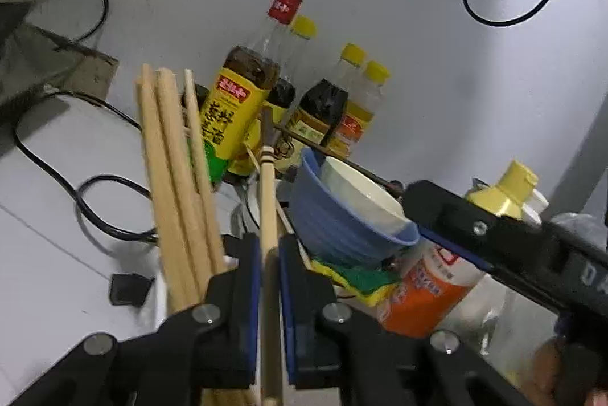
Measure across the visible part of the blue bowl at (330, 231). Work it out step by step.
Real span ≈ 12.6 cm
Edge pixels: (292, 188), (388, 257)
Span in the image = √((388 − 292)² + (257 − 188)²) = 118 px
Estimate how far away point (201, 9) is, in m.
0.466
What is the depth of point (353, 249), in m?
0.332
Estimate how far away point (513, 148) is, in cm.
59.3
